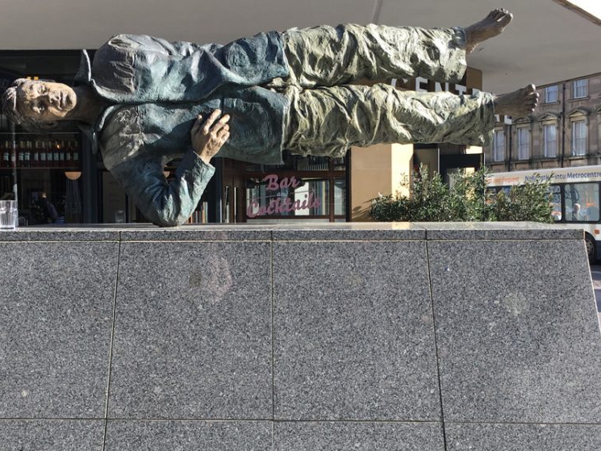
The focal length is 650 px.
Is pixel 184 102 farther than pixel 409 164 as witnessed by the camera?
No

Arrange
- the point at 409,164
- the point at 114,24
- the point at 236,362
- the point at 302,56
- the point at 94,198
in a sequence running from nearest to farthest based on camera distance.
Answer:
the point at 236,362
the point at 302,56
the point at 114,24
the point at 94,198
the point at 409,164

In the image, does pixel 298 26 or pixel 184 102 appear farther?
pixel 298 26

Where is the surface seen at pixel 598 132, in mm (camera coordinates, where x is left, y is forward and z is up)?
(-20956, 47173, 6543)

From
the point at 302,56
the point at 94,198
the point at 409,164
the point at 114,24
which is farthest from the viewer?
the point at 409,164

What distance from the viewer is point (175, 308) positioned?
3.25 m

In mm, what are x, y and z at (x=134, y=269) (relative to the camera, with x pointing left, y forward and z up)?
(849, 3297, -223)

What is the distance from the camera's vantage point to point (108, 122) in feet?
12.1

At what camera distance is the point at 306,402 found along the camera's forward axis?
318 cm

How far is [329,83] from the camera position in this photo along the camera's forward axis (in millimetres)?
3940

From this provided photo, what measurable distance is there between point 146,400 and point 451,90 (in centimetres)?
737

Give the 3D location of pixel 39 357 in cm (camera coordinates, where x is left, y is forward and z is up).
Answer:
(130, 320, -66)

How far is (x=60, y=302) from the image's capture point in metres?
3.25

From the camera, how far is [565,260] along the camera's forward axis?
3290mm

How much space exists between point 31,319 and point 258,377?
3.88 ft

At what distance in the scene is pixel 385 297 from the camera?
3.28m

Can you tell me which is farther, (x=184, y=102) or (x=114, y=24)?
(x=114, y=24)

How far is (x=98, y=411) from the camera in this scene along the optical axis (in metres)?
3.16

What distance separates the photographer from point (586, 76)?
501 inches

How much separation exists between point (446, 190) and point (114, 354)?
7.12m

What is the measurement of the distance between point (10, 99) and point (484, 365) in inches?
112

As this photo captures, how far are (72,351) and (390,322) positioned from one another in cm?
160

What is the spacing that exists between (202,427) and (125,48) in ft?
6.89
